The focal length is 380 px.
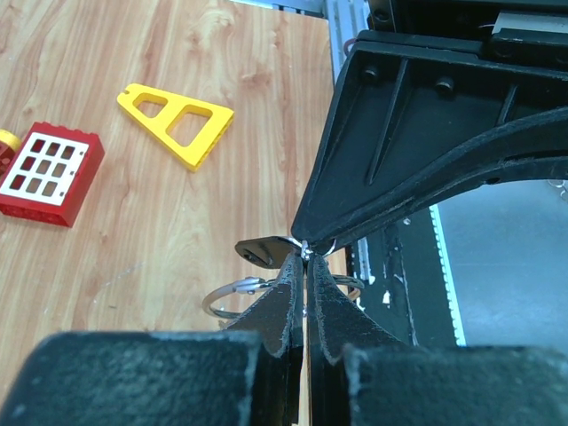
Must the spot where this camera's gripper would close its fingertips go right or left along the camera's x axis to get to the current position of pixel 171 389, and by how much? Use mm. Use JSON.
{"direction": "left", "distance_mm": 18}

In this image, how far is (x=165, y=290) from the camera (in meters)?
0.393

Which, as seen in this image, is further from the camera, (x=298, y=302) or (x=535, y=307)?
(x=535, y=307)

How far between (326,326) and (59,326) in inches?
14.23

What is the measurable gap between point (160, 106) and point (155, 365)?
0.497 metres

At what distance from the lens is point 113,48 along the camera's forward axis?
1.690 feet

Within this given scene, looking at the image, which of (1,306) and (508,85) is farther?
(1,306)

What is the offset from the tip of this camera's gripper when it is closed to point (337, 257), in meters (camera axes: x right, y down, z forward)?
(0.054, 0.033, 0.295)

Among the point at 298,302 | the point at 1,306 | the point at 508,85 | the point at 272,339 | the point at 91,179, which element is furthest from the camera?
the point at 91,179

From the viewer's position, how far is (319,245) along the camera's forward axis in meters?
0.152

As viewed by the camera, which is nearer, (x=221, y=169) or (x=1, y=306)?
(x=1, y=306)

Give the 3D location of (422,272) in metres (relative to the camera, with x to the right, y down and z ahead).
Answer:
(0.168, 0.071, 0.453)

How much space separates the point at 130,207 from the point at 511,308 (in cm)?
46.7

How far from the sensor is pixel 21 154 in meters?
0.392

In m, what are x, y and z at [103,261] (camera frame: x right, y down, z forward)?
(-0.180, 0.049, 0.394)

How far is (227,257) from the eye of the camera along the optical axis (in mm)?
420

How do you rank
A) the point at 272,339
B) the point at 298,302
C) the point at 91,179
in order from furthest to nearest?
the point at 91,179
the point at 298,302
the point at 272,339

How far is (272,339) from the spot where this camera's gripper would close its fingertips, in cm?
7.6

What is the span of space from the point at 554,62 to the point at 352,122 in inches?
2.78

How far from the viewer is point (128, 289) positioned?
0.386 m

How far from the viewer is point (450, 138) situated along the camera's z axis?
13.7 cm

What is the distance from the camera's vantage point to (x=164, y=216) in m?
0.427

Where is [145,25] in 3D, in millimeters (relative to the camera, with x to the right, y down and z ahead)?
(-192, -260, 545)

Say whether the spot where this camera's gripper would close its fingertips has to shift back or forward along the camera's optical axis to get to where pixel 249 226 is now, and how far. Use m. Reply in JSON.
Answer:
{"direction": "forward", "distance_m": 0.291}

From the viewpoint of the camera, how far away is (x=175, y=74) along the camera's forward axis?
20.35 inches

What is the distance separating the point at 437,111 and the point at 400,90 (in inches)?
0.63

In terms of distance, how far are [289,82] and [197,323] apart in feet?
1.153
